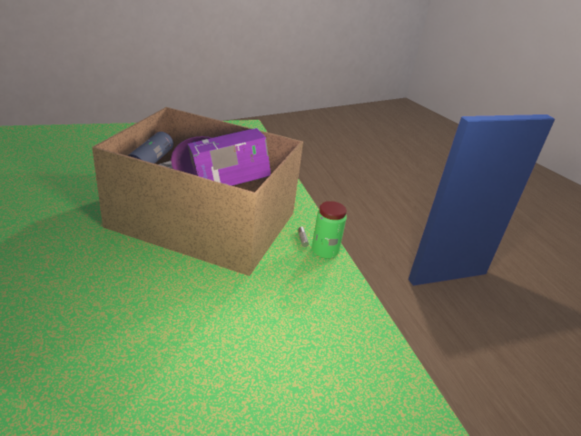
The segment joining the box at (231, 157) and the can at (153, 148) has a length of 204mm.
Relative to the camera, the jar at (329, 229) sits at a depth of 1110mm.
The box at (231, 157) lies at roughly 1067mm from the camera.
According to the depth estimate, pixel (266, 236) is 1119mm from the camera.
